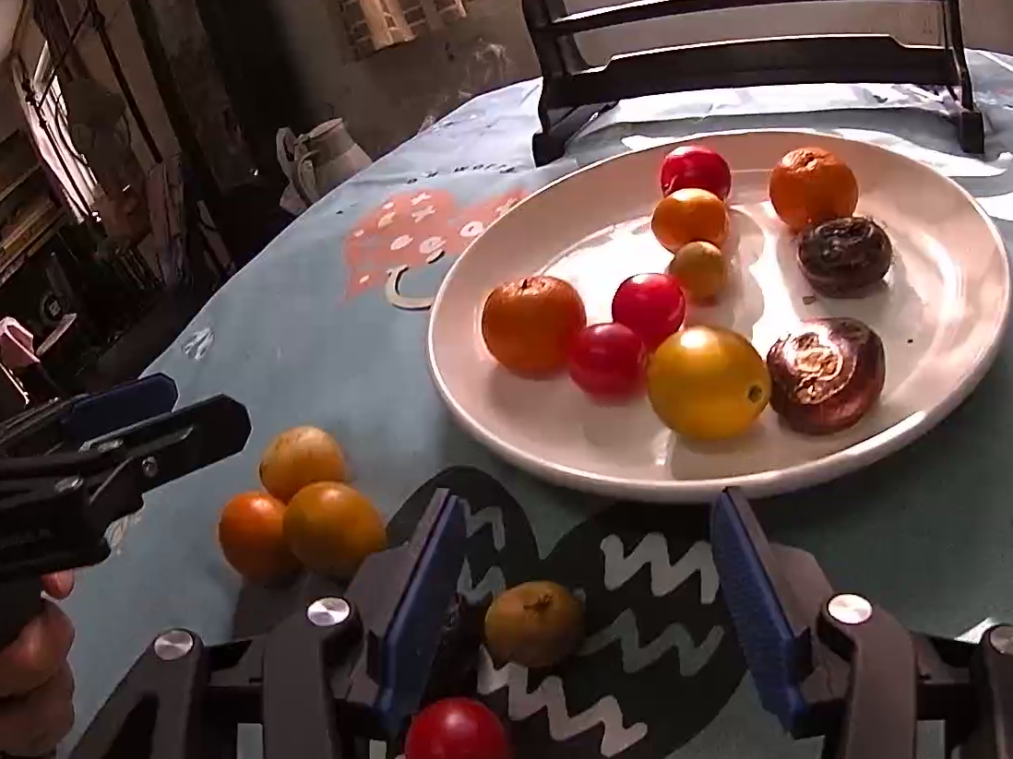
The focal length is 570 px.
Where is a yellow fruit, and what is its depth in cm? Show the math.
Position in the image: (704, 377)
Endpoints: (647, 383), (769, 383)
Size in pixels = 769 − 647 = 122 px
Actual size ≈ 3.9 cm
Depth = focal length × actual size / size in pixels = 570 × 3.9 / 122 = 18.2 cm
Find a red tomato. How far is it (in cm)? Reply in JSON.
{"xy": [458, 756], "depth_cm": 11.5}
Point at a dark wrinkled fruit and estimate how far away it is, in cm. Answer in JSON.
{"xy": [828, 373], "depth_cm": 16.9}
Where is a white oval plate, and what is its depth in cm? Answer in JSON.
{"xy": [940, 311], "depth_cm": 20.0}
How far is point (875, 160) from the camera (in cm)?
26.7
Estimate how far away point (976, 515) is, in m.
0.141
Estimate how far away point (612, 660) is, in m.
0.150
